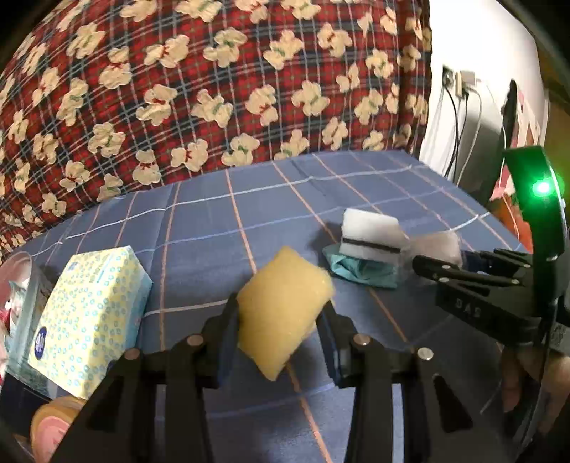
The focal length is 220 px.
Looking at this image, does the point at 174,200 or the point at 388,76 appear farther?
the point at 388,76

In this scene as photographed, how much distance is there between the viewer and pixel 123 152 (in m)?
0.291

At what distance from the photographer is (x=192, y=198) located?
12.30 inches

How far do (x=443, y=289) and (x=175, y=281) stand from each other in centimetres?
22.0

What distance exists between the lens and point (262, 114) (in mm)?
352

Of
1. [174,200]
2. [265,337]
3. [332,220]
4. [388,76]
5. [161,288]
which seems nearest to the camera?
[265,337]

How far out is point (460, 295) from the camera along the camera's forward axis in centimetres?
9.1

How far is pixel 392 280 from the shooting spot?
17.8 cm

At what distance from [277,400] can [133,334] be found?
12.3 centimetres

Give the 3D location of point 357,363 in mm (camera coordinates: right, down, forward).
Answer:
(29, 44, 68)

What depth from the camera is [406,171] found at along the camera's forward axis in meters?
0.373

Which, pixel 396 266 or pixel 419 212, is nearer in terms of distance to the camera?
pixel 396 266

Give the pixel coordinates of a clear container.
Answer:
(18, 285)

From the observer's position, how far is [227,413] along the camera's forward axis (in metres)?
0.107

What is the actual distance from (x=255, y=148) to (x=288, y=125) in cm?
7.9

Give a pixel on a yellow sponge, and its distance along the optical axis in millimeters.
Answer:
[281,306], 103 millimeters

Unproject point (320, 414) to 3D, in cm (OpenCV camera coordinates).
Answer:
(2.6, 10.9, 10.6)

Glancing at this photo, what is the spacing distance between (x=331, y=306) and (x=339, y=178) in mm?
288

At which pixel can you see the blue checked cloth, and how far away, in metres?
(221,228), 0.252 metres

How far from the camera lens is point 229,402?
11.3 centimetres
